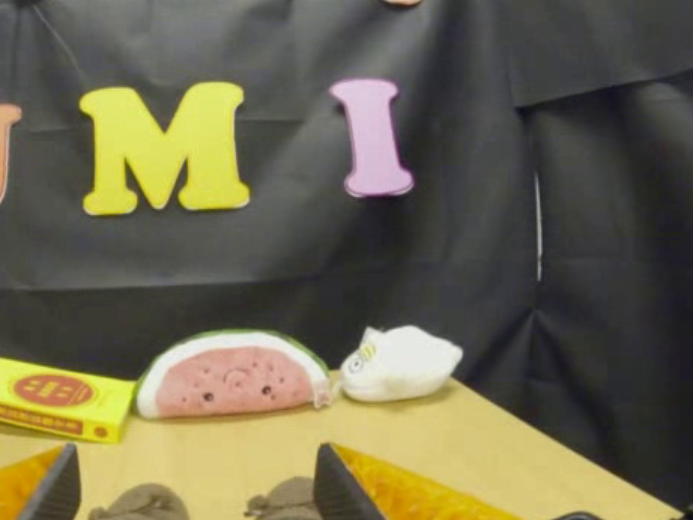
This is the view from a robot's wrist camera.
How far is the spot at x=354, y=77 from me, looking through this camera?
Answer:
Around 1.100 metres.
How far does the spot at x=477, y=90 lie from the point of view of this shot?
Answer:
Roughly 1.178 metres from the viewpoint.
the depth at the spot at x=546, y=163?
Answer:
Approximately 1.184 metres.
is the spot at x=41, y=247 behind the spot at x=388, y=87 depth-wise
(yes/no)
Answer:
no
